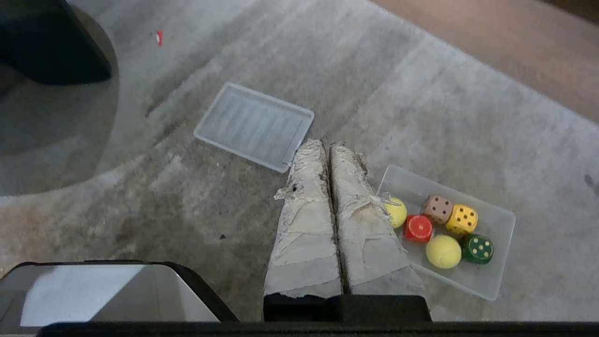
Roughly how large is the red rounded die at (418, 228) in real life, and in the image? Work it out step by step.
Physical size ≈ 5.6 cm
Edges: (404, 227), (432, 230)
Size in the image = √((432 − 404)² + (230 − 227)²) = 28 px
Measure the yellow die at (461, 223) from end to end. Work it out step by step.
Physical size ≈ 6.2 cm
Edges: (457, 234), (468, 207)
Size in the image = √((468 − 457)² + (234 − 207)²) = 29 px
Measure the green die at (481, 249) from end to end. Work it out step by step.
Physical size ≈ 5.8 cm
Edges: (462, 249), (493, 249)
Size in the image = 493 − 462 = 31 px
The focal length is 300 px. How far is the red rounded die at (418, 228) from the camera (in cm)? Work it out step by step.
Depth = focal length × physical size ÷ size in the image = 300 × 5.6 ÷ 28 = 60.0 cm
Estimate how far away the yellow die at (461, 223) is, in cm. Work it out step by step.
Depth = focal length × physical size ÷ size in the image = 300 × 6.2 ÷ 29 = 64.1 cm
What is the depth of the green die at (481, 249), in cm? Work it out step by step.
Depth = focal length × physical size ÷ size in the image = 300 × 5.8 ÷ 31 = 56.1 cm
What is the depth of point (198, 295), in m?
0.41
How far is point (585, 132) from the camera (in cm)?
72.2
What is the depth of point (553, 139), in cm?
72.0
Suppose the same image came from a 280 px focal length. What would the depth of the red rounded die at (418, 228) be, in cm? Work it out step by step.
Depth = focal length × physical size ÷ size in the image = 280 × 5.6 ÷ 28 = 56.0 cm
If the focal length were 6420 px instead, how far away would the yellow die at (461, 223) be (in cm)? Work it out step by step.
Depth = focal length × physical size ÷ size in the image = 6420 × 6.2 ÷ 29 = 1372.6 cm
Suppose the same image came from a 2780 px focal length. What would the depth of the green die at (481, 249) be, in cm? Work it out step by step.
Depth = focal length × physical size ÷ size in the image = 2780 × 5.8 ÷ 31 = 520.1 cm
